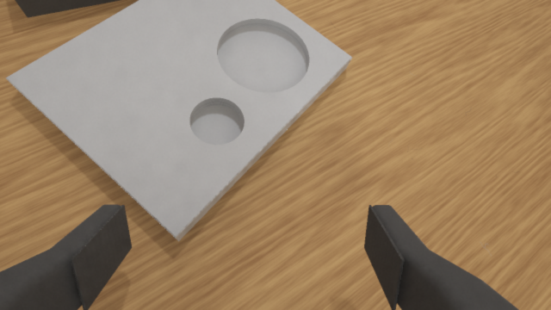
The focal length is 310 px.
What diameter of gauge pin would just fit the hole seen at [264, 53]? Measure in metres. 0.053 m
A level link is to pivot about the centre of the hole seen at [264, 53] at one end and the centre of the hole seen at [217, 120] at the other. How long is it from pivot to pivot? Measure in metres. 0.051 m
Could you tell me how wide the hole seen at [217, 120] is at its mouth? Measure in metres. 0.027 m
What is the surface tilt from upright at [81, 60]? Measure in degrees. 90°
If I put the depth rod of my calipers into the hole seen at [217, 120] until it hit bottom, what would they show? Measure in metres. 0.008 m
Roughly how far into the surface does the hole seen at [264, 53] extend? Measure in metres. 0.006 m
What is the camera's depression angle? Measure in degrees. 65°
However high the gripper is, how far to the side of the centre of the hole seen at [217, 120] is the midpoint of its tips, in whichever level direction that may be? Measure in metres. 0.058 m
